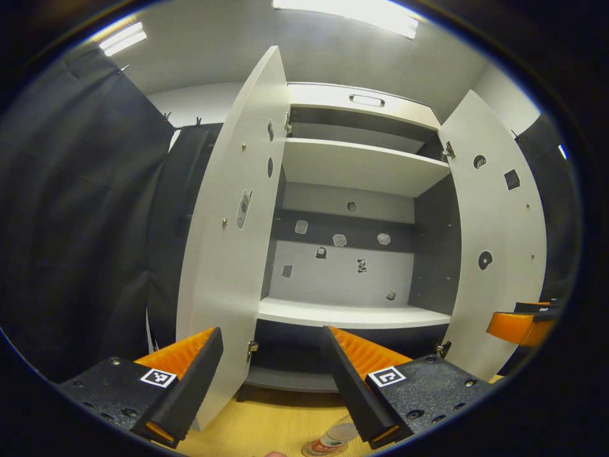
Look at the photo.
- Estimate the distance from the camera to the cabinet @ <351, 190>. Answer in centimetres. Roughly is fine.
- ~69cm
- Compute the depth of the spot at <419, 176> in camera coordinates. Answer in centimetres. Roughly is fine.
- ~52cm
- How far is the spot at <295, 211> from where the picture was taken (centimetres)? Roughly is fine.
- ~67cm
- For this image, determine the depth of the spot at <287, 125>. Answer in centimetres. Roughly is fine.
- ~43cm
